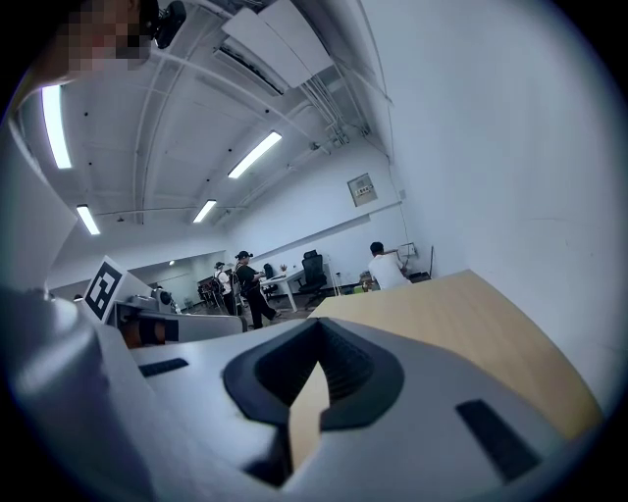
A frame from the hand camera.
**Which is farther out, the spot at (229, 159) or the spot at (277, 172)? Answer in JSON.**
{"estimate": "spot at (277, 172)"}

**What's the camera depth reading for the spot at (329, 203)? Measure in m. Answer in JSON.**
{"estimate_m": 3.23}

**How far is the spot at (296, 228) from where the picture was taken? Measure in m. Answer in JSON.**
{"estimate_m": 3.75}

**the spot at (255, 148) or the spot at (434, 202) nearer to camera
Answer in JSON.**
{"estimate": "spot at (434, 202)"}

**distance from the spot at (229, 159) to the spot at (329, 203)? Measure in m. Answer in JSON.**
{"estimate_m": 2.42}

